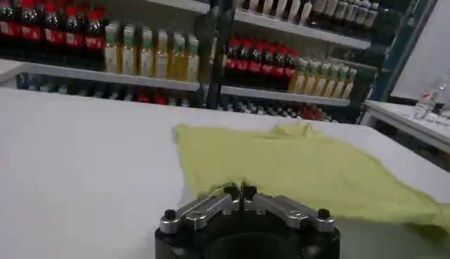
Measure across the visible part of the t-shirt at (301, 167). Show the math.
Real size ≈ 54.0 cm
Edges: (178, 148), (410, 185)
Size in pixels = sqrt((410 - 178)^2 + (185 - 148)^2) = 235 px
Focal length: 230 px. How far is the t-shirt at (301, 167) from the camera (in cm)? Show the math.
Depth = focal length * real size / size in pixels = 230 * 54.0 / 235 = 52.9 cm
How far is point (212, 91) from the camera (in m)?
1.103
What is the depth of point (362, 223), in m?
0.388
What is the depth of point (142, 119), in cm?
55.8
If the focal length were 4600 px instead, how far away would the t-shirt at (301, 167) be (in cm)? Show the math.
Depth = focal length * real size / size in pixels = 4600 * 54.0 / 235 = 1057.0 cm
